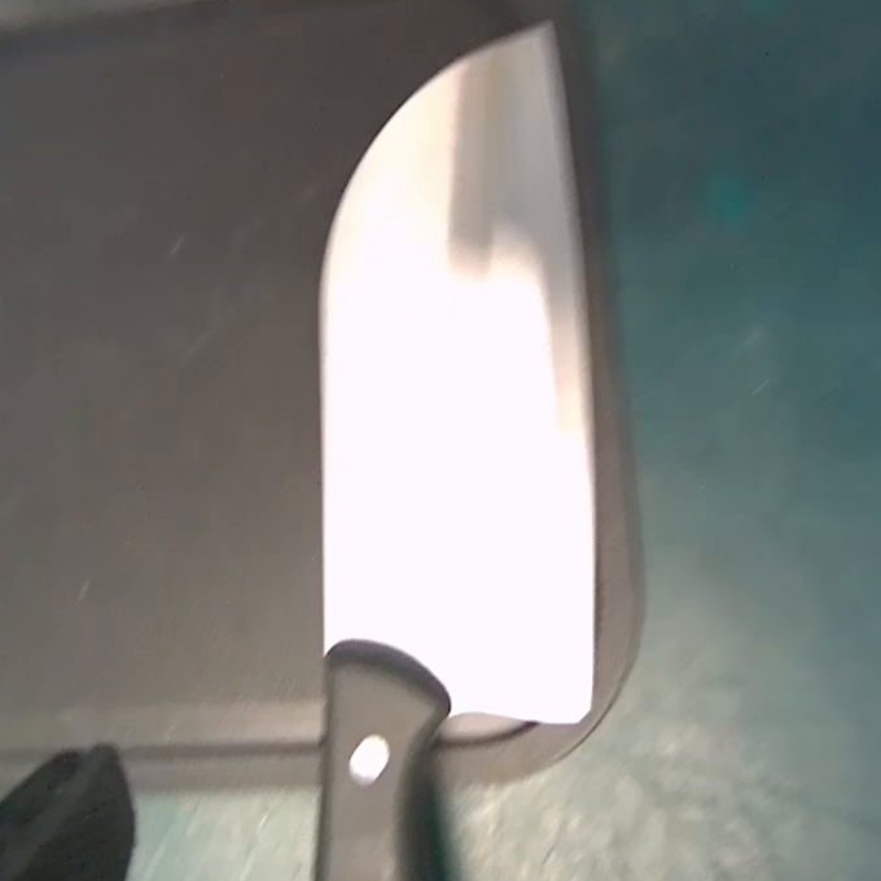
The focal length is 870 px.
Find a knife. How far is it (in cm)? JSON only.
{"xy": [450, 389], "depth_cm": 22.3}
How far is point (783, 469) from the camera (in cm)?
21.3
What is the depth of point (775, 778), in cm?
21.1
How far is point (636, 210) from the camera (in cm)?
22.0
